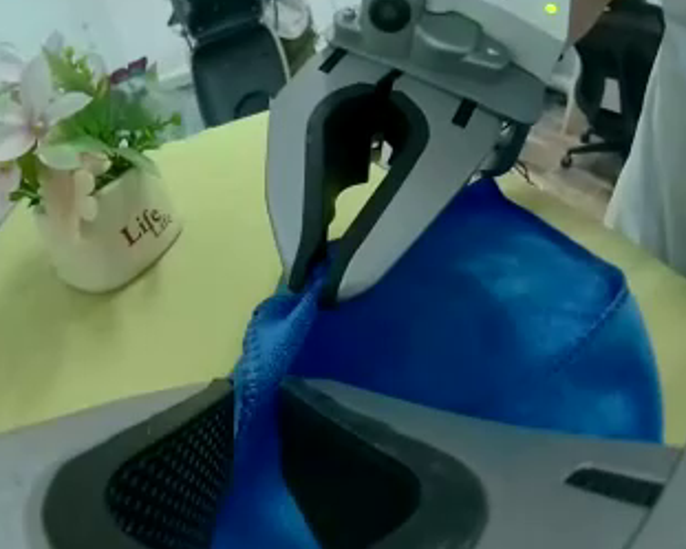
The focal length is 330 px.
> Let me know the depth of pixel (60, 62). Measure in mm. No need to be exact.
127
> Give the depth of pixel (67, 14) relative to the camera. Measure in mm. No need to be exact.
779
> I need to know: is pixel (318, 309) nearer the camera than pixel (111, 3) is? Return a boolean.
true
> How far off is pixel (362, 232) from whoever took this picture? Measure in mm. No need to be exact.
121
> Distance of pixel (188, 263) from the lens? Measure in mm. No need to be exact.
242
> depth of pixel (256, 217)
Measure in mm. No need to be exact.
283
